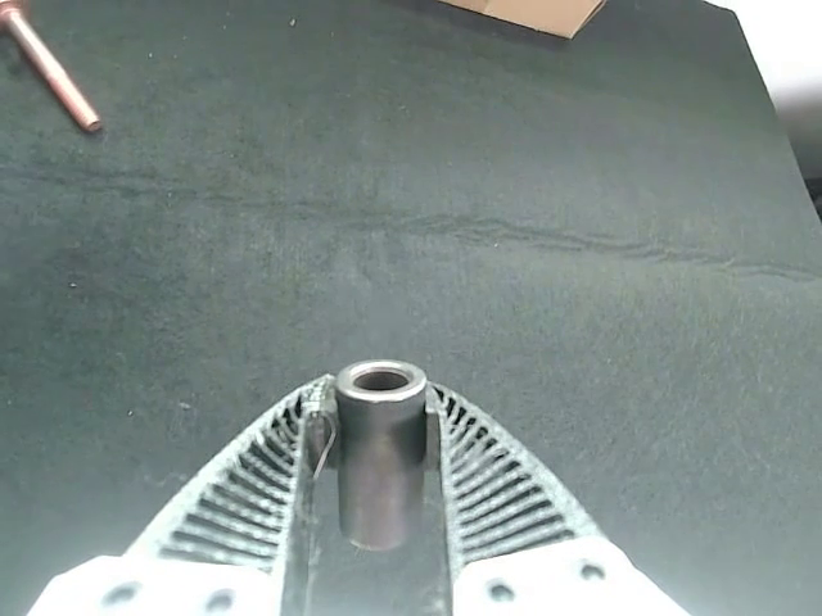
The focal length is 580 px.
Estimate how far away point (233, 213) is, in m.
0.309
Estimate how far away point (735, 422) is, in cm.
37.5
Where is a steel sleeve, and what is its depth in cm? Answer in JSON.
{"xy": [382, 469], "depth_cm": 12.5}
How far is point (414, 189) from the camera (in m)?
0.361
